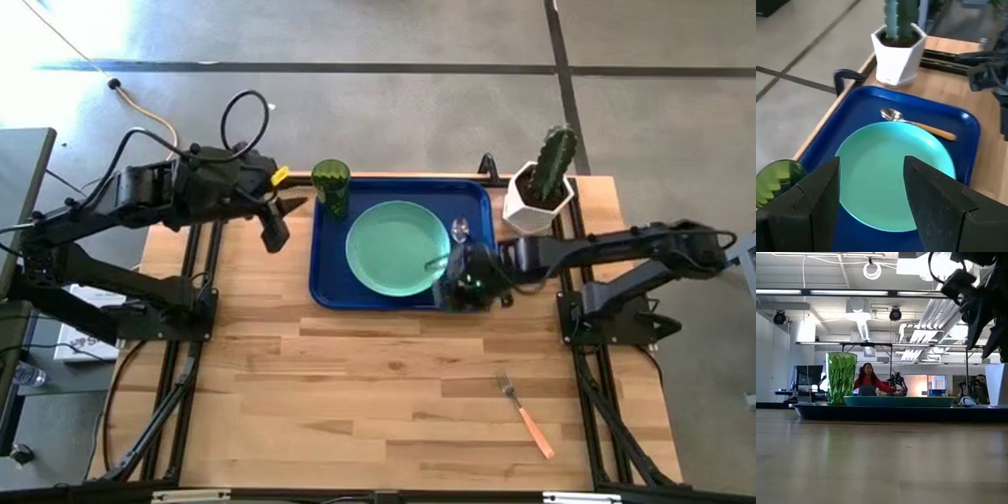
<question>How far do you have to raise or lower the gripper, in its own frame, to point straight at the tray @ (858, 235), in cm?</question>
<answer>Down by 29.1 centimetres.</answer>
